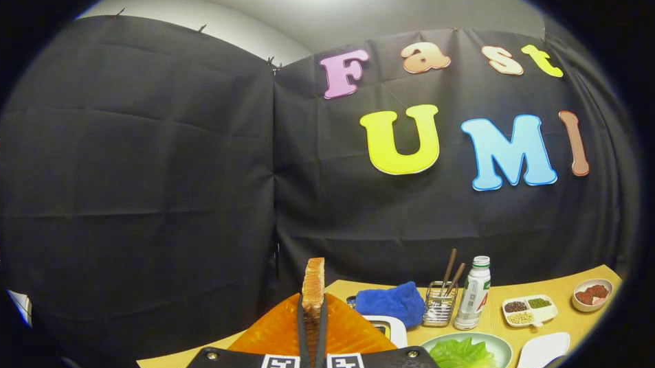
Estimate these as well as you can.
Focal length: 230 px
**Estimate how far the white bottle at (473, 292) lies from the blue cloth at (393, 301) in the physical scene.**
0.207 m

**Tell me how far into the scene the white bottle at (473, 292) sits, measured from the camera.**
0.337 m

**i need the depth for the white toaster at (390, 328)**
0.214 m

